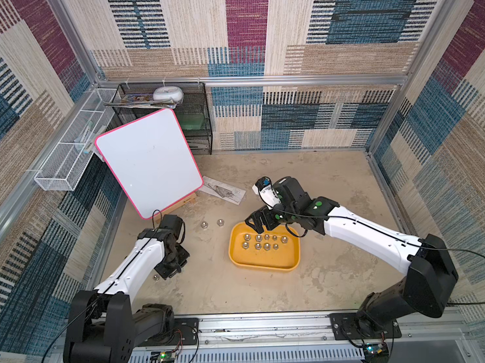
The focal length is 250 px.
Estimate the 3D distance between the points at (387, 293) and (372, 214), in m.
0.486
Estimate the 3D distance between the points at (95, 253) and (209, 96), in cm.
75.8
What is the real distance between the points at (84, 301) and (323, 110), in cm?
105.6
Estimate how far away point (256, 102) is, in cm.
106.0
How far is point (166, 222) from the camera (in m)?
0.713
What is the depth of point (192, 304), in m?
0.802
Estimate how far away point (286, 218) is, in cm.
67.6
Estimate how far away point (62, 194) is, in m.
0.776
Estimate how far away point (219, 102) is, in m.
1.056
